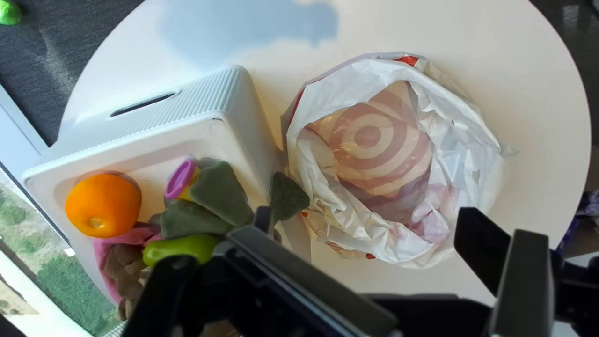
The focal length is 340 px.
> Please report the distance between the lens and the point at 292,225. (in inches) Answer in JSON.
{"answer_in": 20.6}
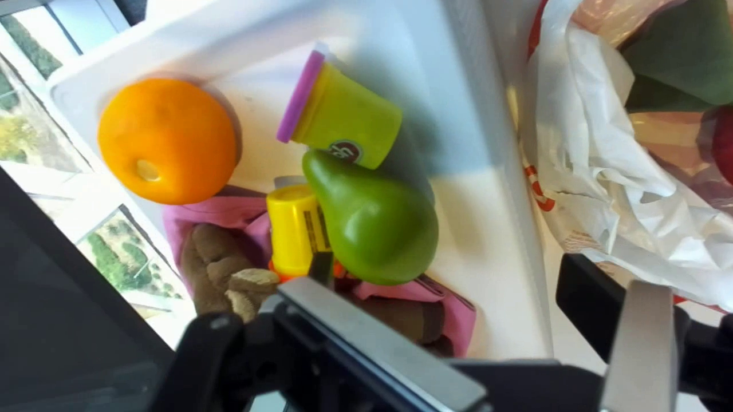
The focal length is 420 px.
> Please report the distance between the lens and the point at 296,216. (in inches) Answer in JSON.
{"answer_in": 9.9}
